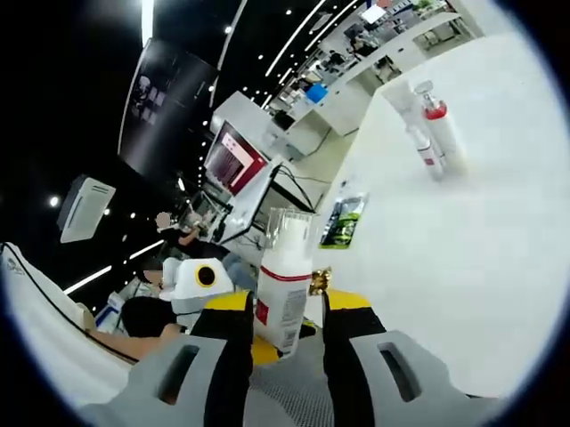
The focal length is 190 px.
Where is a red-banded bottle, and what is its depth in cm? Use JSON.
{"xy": [285, 286], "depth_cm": 9.9}
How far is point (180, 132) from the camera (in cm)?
56.4
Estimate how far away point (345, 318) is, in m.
0.07
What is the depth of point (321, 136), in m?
3.78
